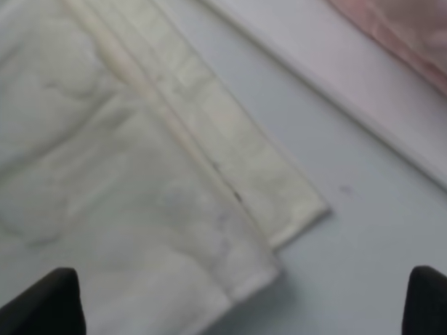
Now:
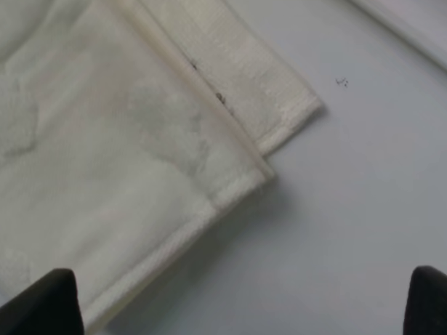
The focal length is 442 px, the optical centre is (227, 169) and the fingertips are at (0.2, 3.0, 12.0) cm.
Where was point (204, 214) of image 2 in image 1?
[220, 308]
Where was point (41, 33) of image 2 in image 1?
[83, 134]
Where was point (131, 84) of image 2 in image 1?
[162, 184]
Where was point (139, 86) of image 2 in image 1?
[170, 186]
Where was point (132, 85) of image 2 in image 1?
[163, 185]
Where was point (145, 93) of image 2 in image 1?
[176, 193]
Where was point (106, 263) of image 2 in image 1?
out of view
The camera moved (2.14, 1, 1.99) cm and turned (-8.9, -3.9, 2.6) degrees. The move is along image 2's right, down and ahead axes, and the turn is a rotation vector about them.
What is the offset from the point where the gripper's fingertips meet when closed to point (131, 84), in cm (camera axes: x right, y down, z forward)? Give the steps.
In image 1: (162, 184)
Lens distortion: small
Without the rotation = (162, 184) rotated by (8.9, 3.9, -2.6) degrees = (191, 117)
Parallax in x = 191 - 131 = 60 px
Pixels from centre = 191 - 227 = -36 px
Depth = (focal length · move right - pixels from centre · move ahead) / parallax = (442 · 2.14 - (-36) · 1.99) / 60 = (945.88 - (-71.64)) / 60 = 1017.52 / 60 = 17.0 cm
Right of the camera = (x - centre x) · depth / focal length = (131 - 227) · 17.0 / 442 = -3.7 cm
Down from the camera = (y - centre y) · depth / focal length = (84 - 169) · 17.0 / 442 = -3.3 cm
From the fingertips = (right, down, depth) - fingertips = (-3.7, -3.3, 17.0) - (0.2, 3.0, 12.0) = (-3.9, -6.3, 5.0) cm
If I closed now, would that point be between the fingertips? no
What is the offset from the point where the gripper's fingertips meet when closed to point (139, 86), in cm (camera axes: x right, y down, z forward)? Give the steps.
In image 1: (170, 186)
Lens distortion: small
Without the rotation = (170, 186) rotated by (8.9, 3.9, -2.6) degrees = (199, 119)
Parallax in x = 199 - 139 = 60 px
Pixels from centre = 199 - 227 = -28 px
Depth = (focal length · move right - pixels from centre · move ahead) / parallax = (442 · 2.14 - (-28) · 1.99) / 60 = (945.88 - (-55.72)) / 60 = 1001.6 / 60 = 16.7 cm
Right of the camera = (x - centre x) · depth / focal length = (139 - 227) · 16.7 / 442 = -3.3 cm
Down from the camera = (y - centre y) · depth / focal length = (86 - 169) · 16.7 / 442 = -3.1 cm
From the fingertips = (right, down, depth) - fingertips = (-3.3, -3.1, 16.7) - (0.2, 3.0, 12.0) = (-3.5, -6.1, 4.7) cm
If I closed now, would that point be between the fingertips? no
